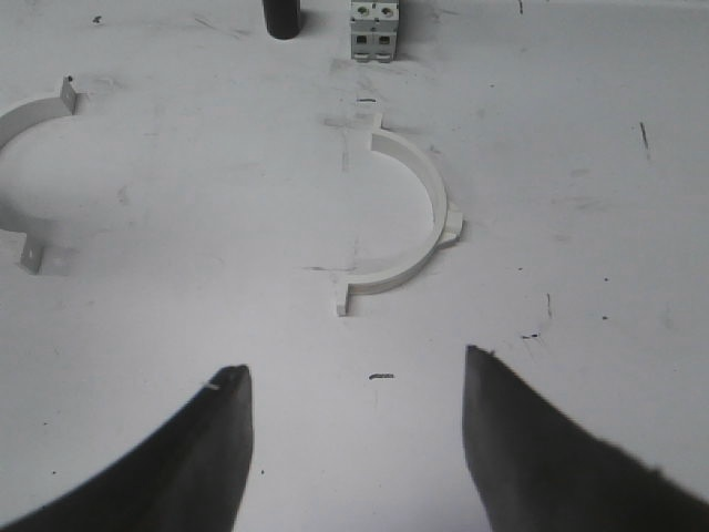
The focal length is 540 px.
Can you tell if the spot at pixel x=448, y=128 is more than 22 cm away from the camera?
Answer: yep
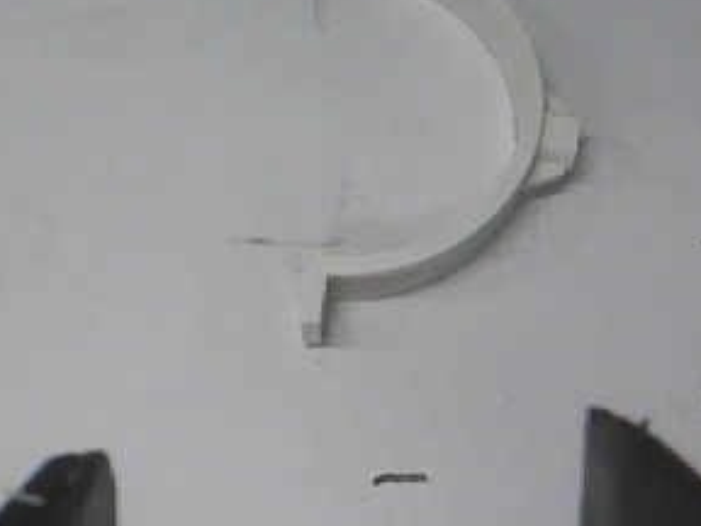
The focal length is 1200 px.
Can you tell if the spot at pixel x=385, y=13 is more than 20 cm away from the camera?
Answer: yep
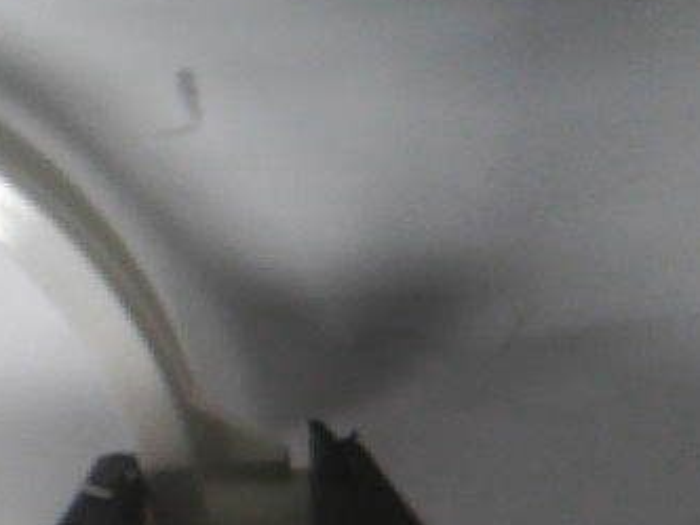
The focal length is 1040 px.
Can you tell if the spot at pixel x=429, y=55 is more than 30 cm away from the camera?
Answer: nope
